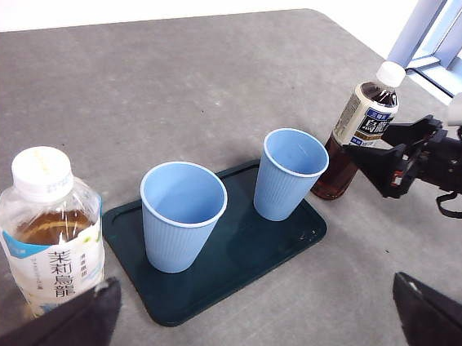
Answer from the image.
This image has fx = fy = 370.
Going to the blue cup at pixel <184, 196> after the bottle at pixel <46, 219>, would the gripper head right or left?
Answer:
right
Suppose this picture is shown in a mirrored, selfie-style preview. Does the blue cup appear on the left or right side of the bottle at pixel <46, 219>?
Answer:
left
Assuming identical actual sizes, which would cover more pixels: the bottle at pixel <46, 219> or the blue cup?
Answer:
the bottle
